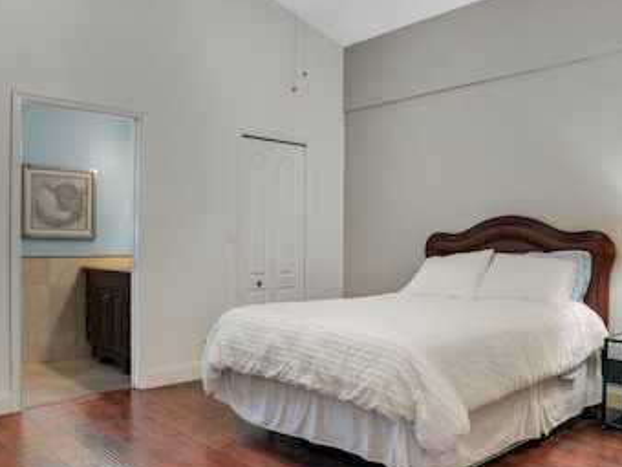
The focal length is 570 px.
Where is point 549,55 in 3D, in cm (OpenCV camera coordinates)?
(176, -129, 416)

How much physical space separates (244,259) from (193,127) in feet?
3.86

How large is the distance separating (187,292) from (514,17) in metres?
3.33

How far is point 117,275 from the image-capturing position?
5.00 metres

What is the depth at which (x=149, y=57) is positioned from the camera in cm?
449

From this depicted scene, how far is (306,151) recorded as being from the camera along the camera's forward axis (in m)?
5.46

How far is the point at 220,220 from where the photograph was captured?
4.82 m

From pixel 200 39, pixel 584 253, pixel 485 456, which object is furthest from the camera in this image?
pixel 200 39

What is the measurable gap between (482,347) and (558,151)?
7.00 ft

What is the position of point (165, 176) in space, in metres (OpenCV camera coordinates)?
(-1.13, -0.43, 4.53)

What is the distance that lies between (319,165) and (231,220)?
1.15 meters

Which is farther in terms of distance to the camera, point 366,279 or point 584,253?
point 366,279

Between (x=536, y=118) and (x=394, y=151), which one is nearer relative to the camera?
(x=536, y=118)

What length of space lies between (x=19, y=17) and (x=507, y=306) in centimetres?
364

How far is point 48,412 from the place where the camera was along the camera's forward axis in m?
3.77

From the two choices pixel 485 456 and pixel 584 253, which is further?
pixel 584 253

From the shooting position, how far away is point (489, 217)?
14.9 feet

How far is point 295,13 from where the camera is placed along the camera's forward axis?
537cm

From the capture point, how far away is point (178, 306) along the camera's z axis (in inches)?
180

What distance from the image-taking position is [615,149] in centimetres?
381

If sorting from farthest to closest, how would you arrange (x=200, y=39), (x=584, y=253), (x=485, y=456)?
(x=200, y=39), (x=584, y=253), (x=485, y=456)

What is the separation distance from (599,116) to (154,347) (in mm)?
3681

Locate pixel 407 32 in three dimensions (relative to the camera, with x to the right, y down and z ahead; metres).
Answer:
(0.88, -1.80, 5.18)
